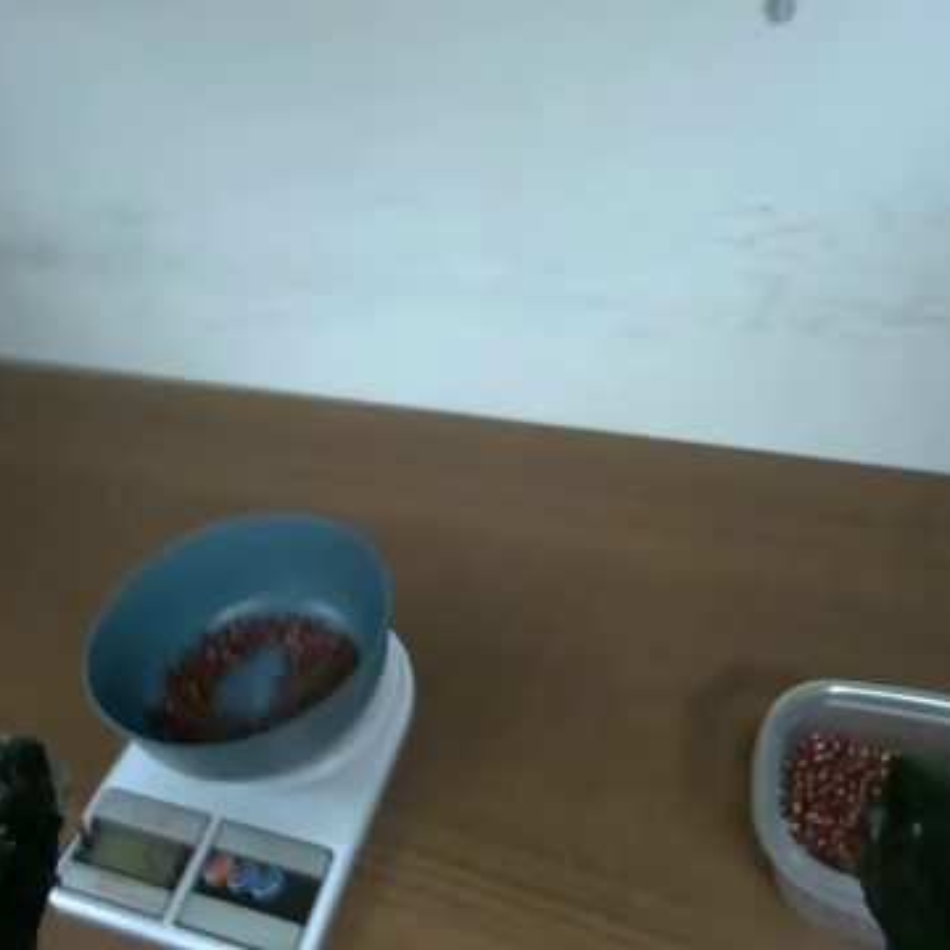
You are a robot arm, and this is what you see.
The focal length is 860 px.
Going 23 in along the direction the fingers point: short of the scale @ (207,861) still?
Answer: no
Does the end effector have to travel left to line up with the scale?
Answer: yes
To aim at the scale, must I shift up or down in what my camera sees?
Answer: down
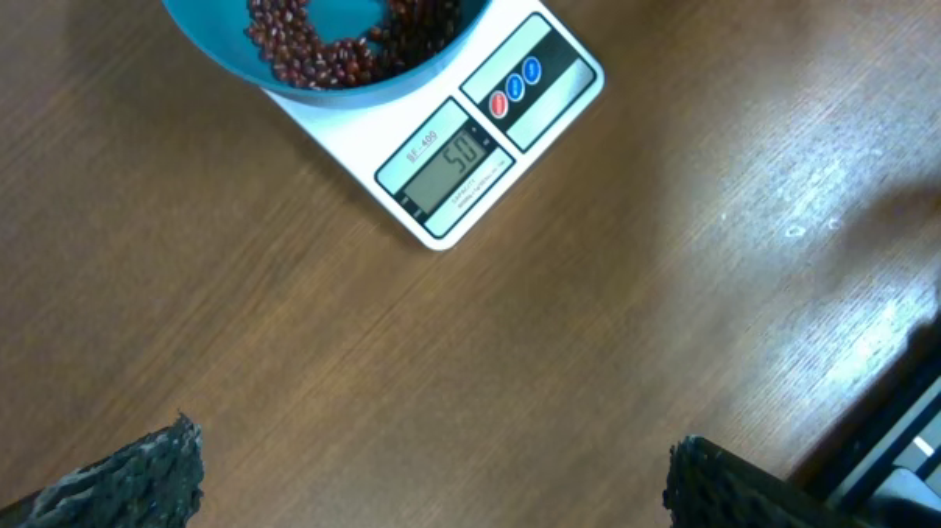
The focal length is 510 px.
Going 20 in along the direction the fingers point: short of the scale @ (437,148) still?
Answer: no
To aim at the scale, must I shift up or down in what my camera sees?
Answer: up
